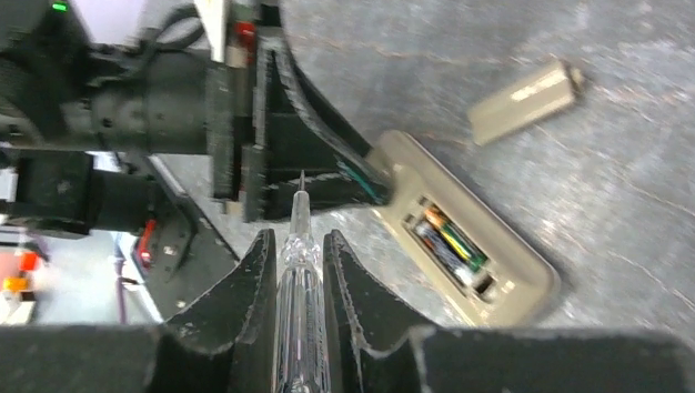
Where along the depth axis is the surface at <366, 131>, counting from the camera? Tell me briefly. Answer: Close to 329 mm.
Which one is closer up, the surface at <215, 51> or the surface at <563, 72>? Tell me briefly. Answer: The surface at <215, 51>, by the look of it.
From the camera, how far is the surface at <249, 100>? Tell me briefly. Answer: About 228 mm from the camera.
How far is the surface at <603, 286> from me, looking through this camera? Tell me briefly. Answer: Roughly 226 mm.
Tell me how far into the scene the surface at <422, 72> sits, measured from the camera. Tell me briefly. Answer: Close to 305 mm.
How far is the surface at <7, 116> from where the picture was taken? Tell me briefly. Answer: 199 mm.
